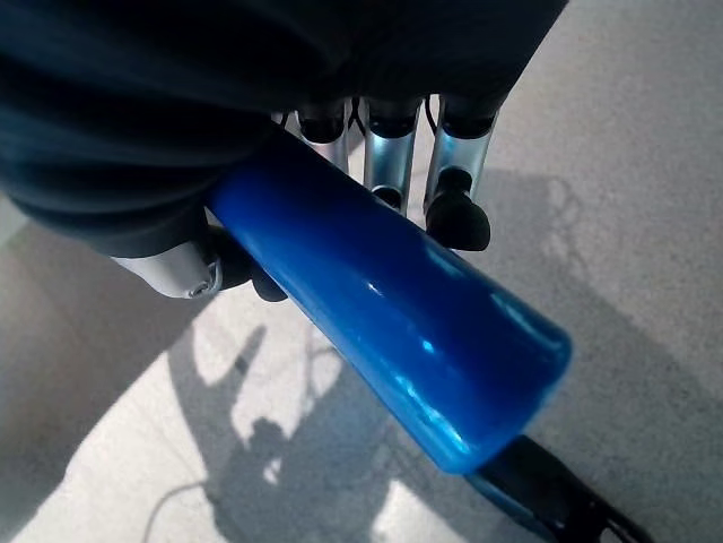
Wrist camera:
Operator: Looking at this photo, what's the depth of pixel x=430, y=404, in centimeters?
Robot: 6.8 centimeters.
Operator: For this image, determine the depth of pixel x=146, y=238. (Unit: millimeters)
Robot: 93 millimeters.
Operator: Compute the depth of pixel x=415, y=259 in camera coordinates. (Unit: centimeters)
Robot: 7.9 centimeters.
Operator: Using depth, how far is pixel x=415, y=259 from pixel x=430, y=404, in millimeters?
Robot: 31 millimeters.
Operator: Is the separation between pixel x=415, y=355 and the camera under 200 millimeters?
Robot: Yep.
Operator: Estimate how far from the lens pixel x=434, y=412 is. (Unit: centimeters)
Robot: 6.8 centimeters.
